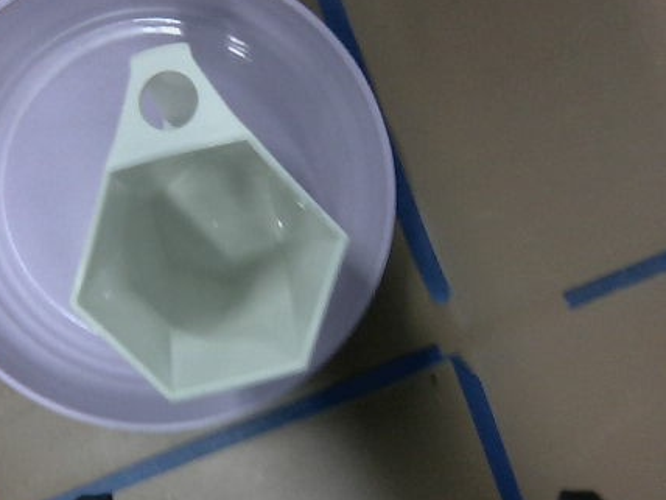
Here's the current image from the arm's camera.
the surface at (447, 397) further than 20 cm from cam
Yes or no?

yes

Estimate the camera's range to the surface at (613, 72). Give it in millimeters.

330 mm

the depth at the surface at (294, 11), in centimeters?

29.0 cm

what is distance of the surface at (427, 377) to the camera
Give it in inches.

13.7 in

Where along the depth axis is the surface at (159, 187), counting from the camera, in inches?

12.2 in

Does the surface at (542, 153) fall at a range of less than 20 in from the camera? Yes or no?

yes

